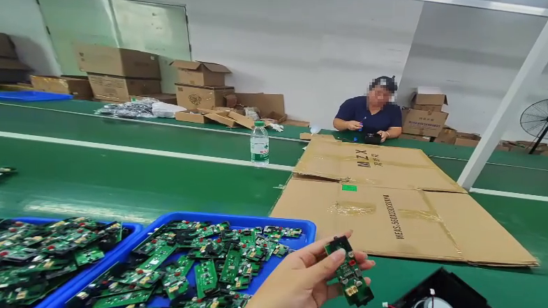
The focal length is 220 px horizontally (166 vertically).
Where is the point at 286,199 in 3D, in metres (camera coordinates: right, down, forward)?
(0.040, 0.176, 0.680)

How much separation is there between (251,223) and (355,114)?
1250 mm

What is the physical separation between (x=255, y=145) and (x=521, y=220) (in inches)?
38.80

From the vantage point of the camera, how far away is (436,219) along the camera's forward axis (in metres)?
0.538

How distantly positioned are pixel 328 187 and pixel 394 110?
1.220m

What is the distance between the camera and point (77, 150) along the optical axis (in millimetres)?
1111

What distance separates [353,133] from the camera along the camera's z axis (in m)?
1.368

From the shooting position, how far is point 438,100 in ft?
8.947

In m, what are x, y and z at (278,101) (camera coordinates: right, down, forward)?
(0.084, -1.090, 3.581)

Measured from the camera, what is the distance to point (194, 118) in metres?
1.597

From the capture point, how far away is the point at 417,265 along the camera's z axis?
364 millimetres

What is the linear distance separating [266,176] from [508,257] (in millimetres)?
817

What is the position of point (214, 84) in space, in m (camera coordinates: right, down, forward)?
(-0.818, -1.390, 3.696)

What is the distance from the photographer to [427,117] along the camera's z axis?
281.5cm

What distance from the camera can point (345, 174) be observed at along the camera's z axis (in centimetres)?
80.5

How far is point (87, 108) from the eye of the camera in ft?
6.016

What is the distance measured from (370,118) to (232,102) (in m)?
2.714
